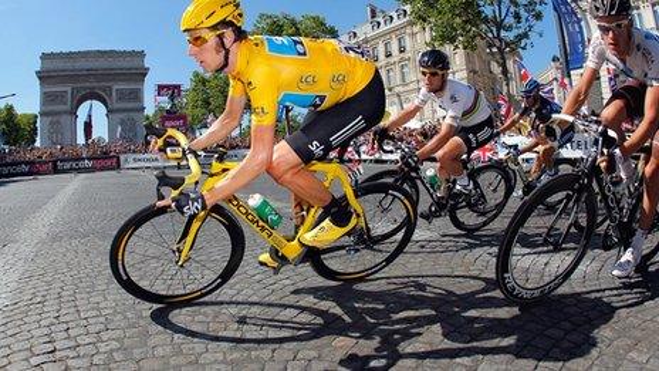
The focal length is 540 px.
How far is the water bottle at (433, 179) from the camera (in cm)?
603.5
